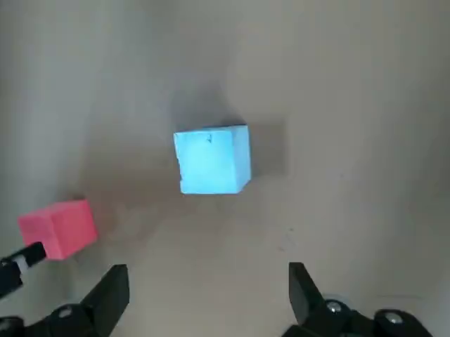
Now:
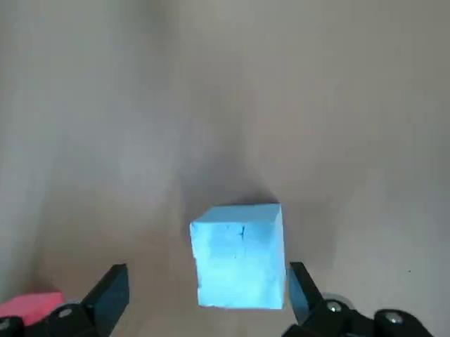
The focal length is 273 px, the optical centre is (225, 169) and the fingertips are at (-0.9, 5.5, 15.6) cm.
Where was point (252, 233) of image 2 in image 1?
[218, 140]
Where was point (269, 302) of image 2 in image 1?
[230, 189]
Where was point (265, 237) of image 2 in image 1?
[227, 142]
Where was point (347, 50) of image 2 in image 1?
out of view
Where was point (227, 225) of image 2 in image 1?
[199, 133]
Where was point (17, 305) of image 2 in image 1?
[56, 207]
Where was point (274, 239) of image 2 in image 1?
[235, 145]
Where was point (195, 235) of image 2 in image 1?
[177, 142]
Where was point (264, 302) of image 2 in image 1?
[226, 189]
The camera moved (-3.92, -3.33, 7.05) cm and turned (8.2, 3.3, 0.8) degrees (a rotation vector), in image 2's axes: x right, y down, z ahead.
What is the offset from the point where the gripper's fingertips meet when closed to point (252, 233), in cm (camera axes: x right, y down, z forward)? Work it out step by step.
Same point in image 1: (218, 140)
Lens distortion: small
With the camera's turn undone = (218, 140) rotated by (-8.2, -3.3, -0.8) degrees = (202, 179)
Parallax in y = 179 - 233 = -54 px
Pixels from centre = 179 - 169 = 10 px
Depth = (focal length × move down - pixels from centre × move ahead) / parallax = (273 × (-3.33) - 10 × 7.05) / (-54) = (-909.09 - 70.5) / (-54) = -979.59 / (-54) = 18.1 cm
Right of the camera = (x - centre x) × depth / focal length = (252 - 225) × 18.1 / 273 = 1.8 cm
Down from the camera = (y - centre y) × depth / focal length = (233 - 169) × 18.1 / 273 = 4.2 cm
From the fingertips = (right, down, depth) - fingertips = (1.8, 4.2, 18.1) - (-0.9, 5.5, 15.6) = (2.7, -1.3, 2.5) cm
Between the fingers? no
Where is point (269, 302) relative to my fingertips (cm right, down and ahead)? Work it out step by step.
Same point in image 1: (230, 189)
Lens distortion: small
With the camera's turn undone = (230, 189) rotated by (-8.2, -3.3, -0.8) degrees = (215, 229)
Parallax in y = 229 - 302 = -73 px
Pixels from centre = 229 - 169 = 60 px
Depth = (focal length × move down - pixels from centre × move ahead) / parallax = (273 × (-3.33) - 60 × 7.05) / (-73) = (-909.09 - 423) / (-73) = -1332.09 / (-73) = 18.2 cm
Right of the camera = (x - centre x) × depth / focal length = (269 - 225) × 18.2 / 273 = 2.9 cm
Down from the camera = (y - centre y) × depth / focal length = (302 - 169) × 18.2 / 273 = 8.9 cm
From the fingertips = (right, down, depth) - fingertips = (2.9, 8.9, 18.2) - (-0.9, 5.5, 15.6) = (3.8, 3.4, 2.6) cm
Between the fingers? no
